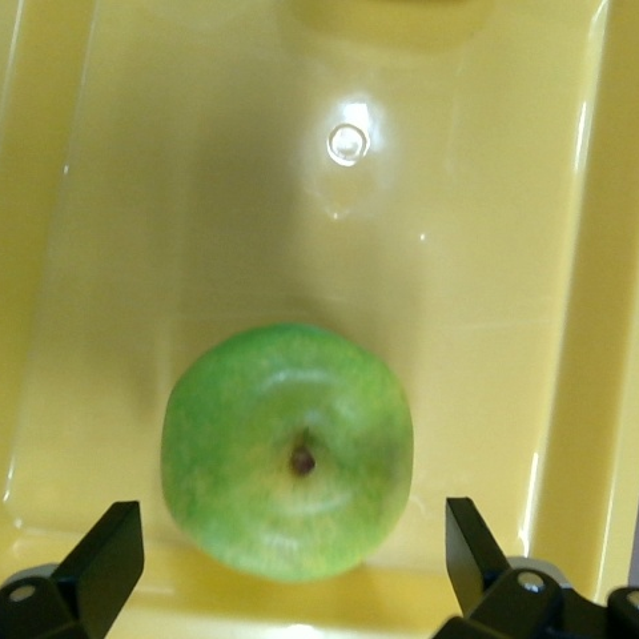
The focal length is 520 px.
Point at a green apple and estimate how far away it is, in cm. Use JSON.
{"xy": [288, 435], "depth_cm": 13.6}
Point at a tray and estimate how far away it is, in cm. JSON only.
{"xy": [435, 180], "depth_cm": 21.6}
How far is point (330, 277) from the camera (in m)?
0.21
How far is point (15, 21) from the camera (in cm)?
16.6
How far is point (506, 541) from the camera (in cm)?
21.8
